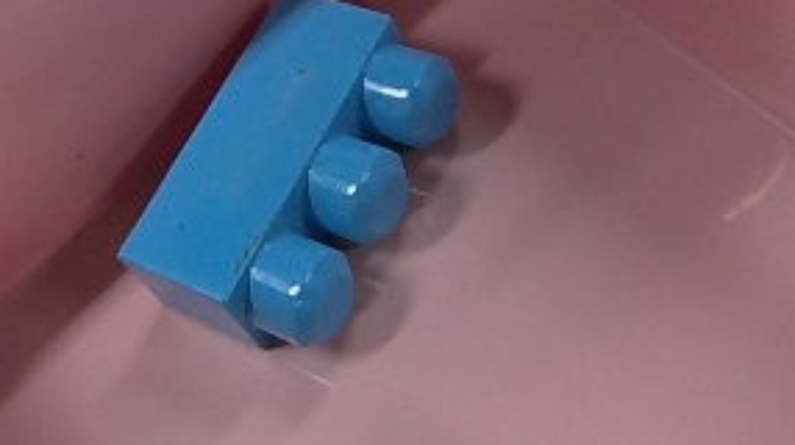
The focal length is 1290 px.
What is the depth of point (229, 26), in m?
0.385
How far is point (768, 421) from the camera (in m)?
0.304
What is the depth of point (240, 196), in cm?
34.8
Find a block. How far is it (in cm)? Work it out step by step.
Position in the image: (287, 173)
Endpoints: (211, 321), (394, 26)
Span in pixels = √((394 − 211)² + (321 − 26)²) = 347 px
Physical span ≈ 9.8 cm
Distance = focal length × physical span ÷ span in pixels = 1290 × 9.8 ÷ 347 = 36.4 cm
